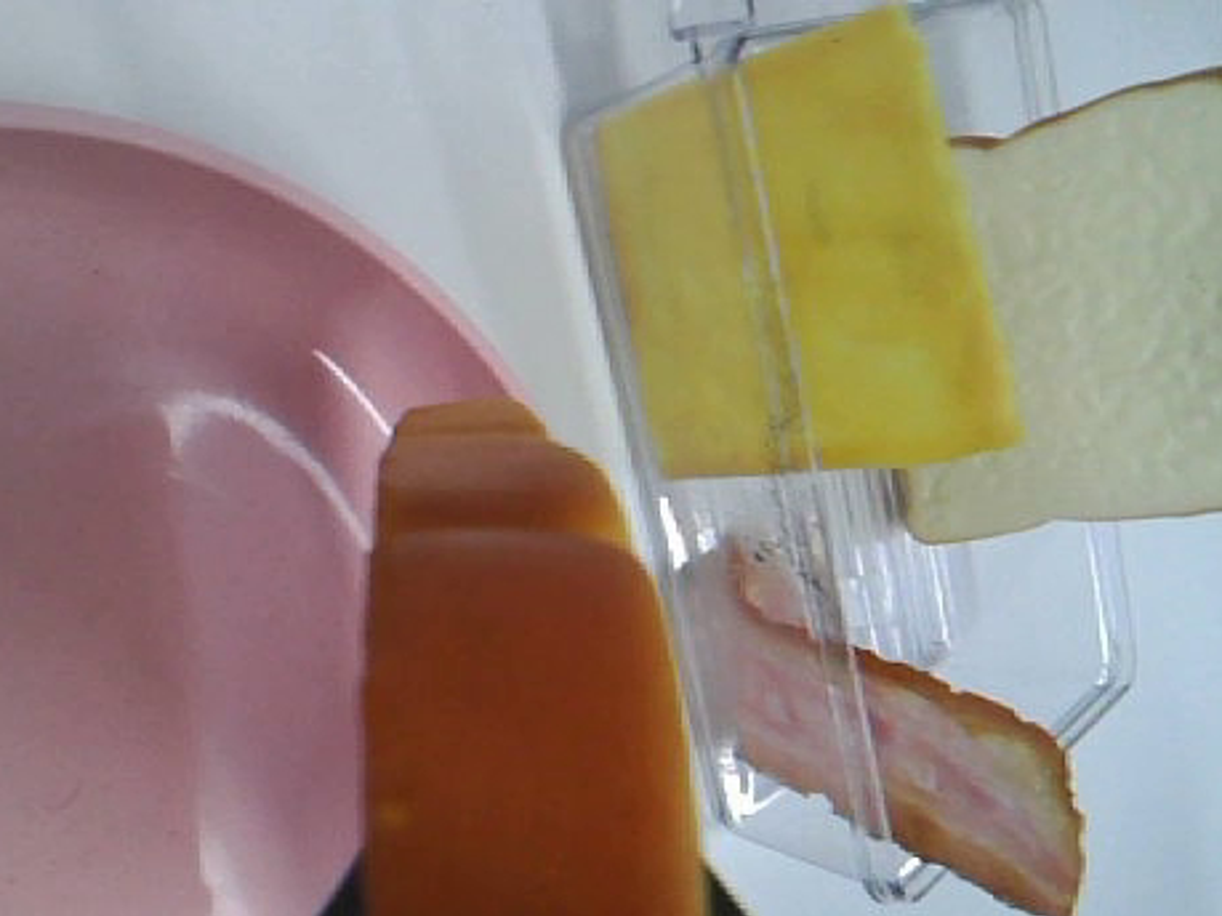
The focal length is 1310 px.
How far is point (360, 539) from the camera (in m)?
0.241
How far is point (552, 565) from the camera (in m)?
0.084
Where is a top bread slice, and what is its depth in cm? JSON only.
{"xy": [1178, 232], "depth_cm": 30.8}
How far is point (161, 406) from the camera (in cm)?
21.4
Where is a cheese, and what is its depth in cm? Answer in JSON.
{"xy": [893, 344], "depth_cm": 24.6}
